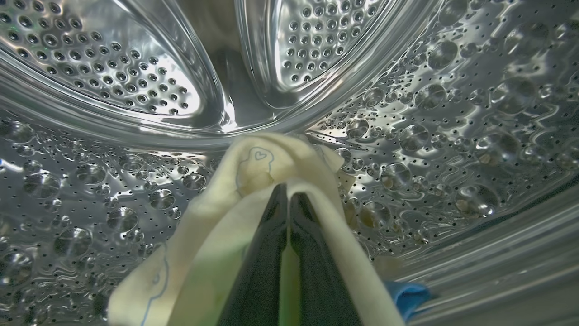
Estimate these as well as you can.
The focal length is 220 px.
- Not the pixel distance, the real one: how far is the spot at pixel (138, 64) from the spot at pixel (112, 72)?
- 30 mm.
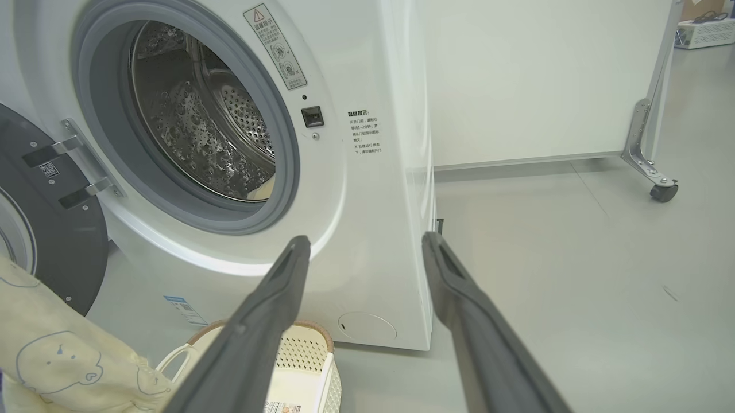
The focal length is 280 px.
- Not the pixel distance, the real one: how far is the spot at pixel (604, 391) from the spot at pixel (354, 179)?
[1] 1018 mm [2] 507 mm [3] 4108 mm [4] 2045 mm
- 2
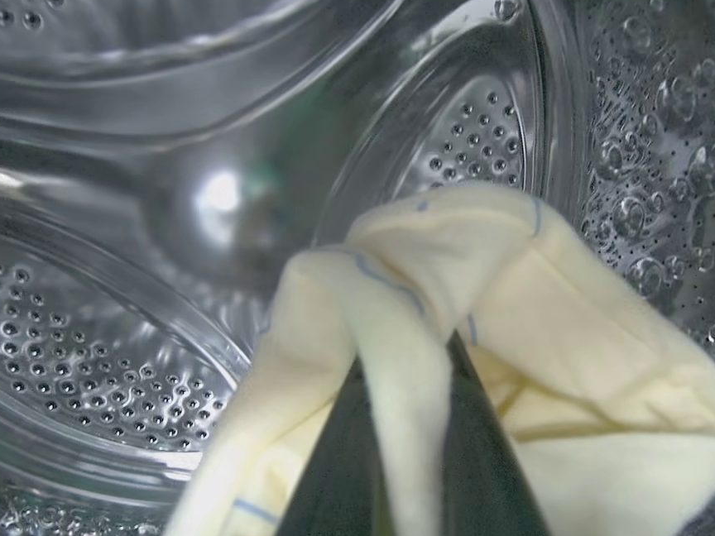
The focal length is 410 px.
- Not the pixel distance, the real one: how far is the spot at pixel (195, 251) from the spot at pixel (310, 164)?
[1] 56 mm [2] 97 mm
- 2
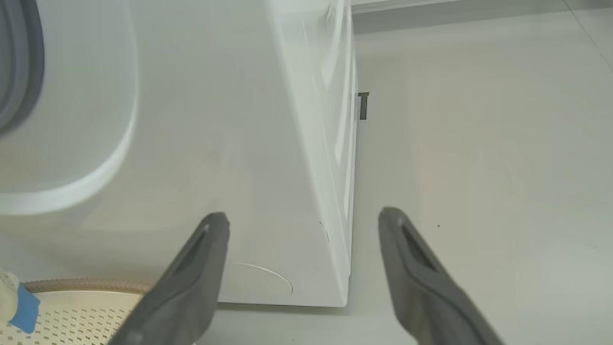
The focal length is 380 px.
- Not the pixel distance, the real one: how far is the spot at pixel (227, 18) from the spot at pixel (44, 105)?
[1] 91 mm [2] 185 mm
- 2
